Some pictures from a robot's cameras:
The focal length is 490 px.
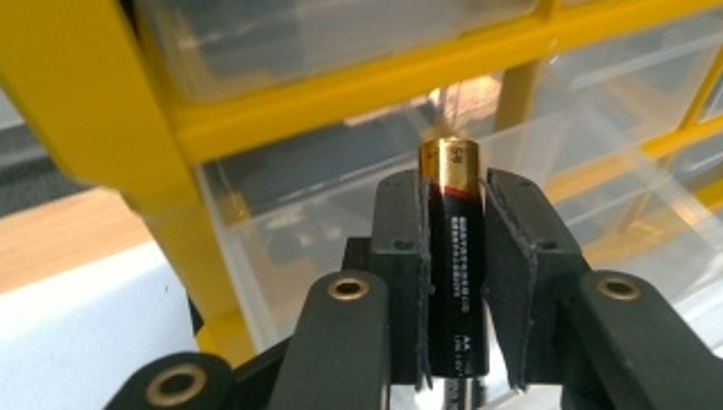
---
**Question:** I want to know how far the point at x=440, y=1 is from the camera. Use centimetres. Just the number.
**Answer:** 14

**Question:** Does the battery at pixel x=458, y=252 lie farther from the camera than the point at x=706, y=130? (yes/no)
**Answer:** no

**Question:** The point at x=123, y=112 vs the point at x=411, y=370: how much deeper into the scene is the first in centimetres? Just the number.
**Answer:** 3

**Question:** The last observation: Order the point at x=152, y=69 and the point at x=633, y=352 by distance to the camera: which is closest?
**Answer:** point at x=633, y=352

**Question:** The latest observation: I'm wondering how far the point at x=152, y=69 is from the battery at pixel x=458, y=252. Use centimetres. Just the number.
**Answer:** 8

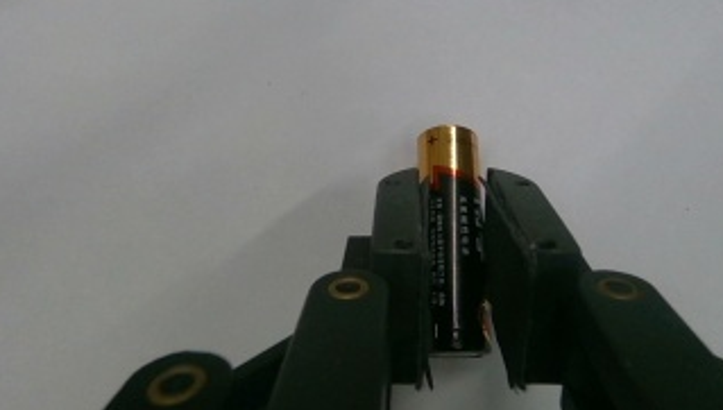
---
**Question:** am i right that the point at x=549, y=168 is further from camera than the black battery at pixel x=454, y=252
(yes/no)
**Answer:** yes

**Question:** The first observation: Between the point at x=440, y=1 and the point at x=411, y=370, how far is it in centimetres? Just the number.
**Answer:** 10

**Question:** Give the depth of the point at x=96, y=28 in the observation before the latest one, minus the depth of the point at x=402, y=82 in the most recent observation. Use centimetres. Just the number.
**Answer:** -4

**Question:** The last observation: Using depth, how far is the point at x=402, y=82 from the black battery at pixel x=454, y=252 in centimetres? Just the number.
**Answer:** 6

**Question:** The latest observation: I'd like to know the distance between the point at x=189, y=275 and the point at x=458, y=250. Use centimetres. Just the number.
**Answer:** 6

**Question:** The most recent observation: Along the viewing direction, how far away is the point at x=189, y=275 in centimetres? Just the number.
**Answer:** 11

